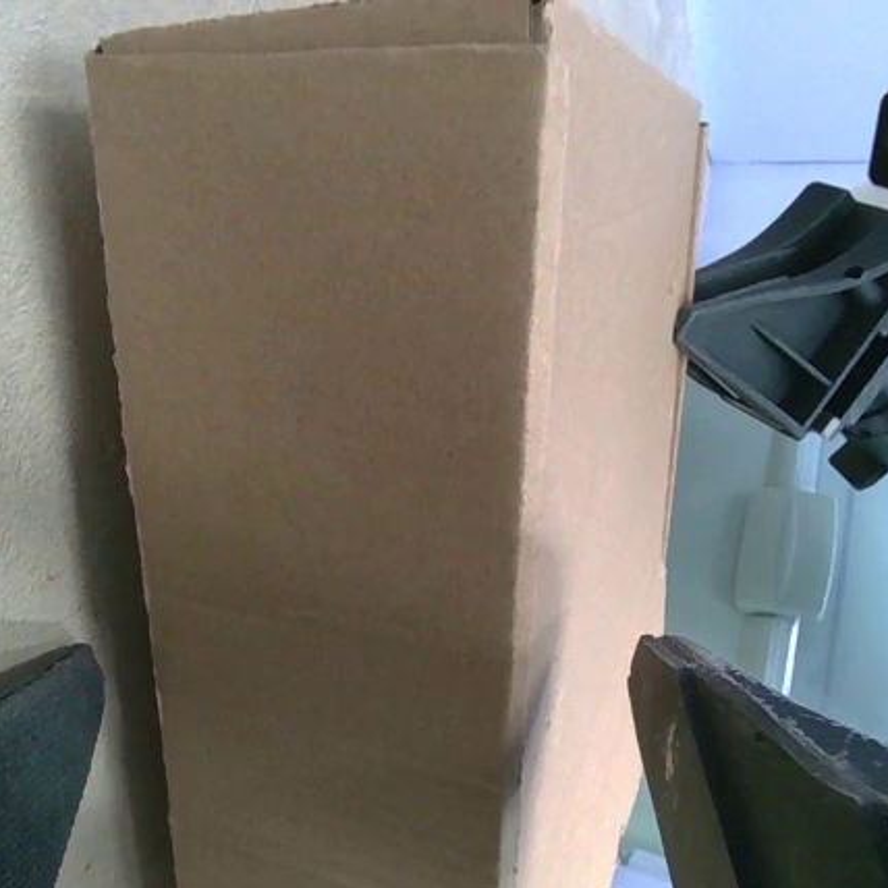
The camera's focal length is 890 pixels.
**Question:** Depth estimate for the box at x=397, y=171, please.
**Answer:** It's roughly 100 mm from the lens.

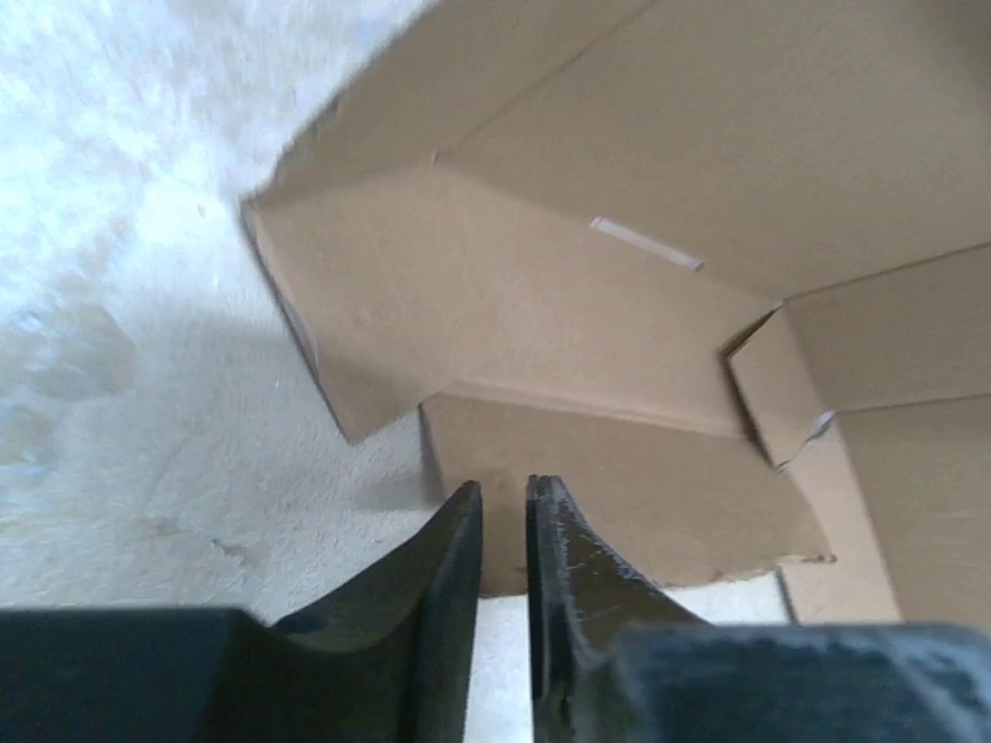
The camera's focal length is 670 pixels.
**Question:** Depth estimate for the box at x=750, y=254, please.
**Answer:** It's roughly 248 mm from the lens.

